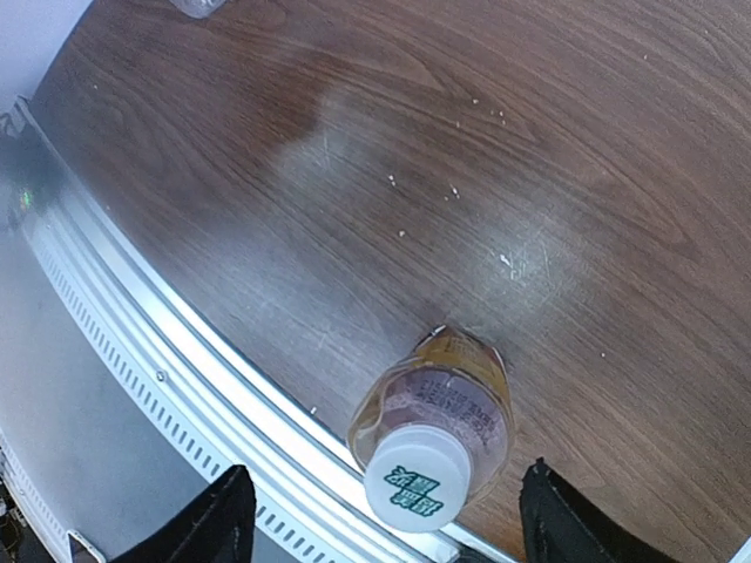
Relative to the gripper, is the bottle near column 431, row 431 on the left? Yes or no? no
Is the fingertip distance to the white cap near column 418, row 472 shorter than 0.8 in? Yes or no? yes
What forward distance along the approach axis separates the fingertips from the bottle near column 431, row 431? ~1.5 cm
